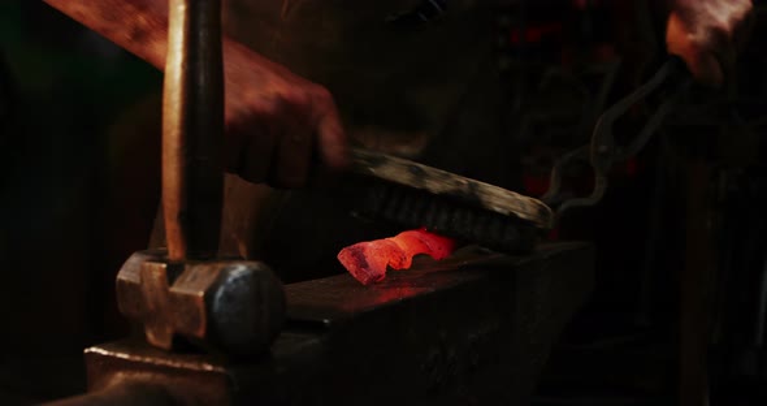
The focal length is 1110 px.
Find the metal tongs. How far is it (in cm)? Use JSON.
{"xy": [606, 138], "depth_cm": 131.1}
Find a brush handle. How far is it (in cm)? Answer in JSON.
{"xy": [450, 185], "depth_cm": 100.8}
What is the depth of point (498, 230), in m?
1.036
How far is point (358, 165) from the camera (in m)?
0.957
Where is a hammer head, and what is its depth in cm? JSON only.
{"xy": [203, 301], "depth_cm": 74.3}
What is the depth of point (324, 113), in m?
0.961
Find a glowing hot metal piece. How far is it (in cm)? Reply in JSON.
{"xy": [391, 254], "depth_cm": 110.4}
